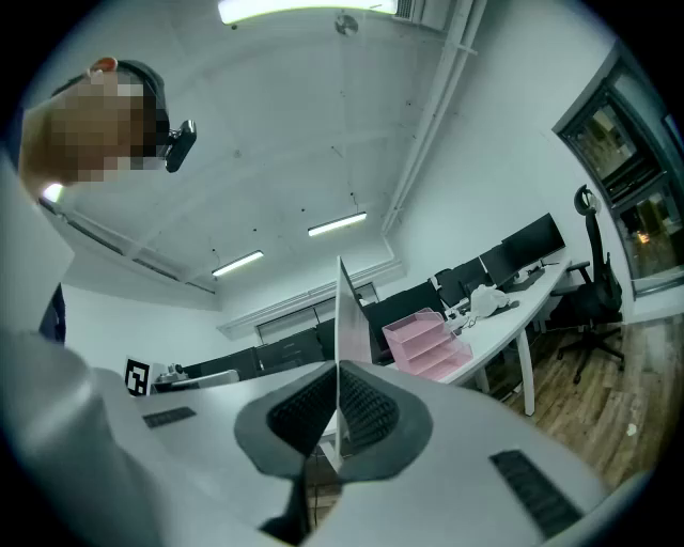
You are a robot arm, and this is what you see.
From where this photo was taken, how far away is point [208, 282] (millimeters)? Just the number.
3727
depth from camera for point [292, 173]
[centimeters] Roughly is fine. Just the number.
218
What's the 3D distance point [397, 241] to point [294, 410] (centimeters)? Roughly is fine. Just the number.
472
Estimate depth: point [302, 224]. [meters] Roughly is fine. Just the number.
3.41
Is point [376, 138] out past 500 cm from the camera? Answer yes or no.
no
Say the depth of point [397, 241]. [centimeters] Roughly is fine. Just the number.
438
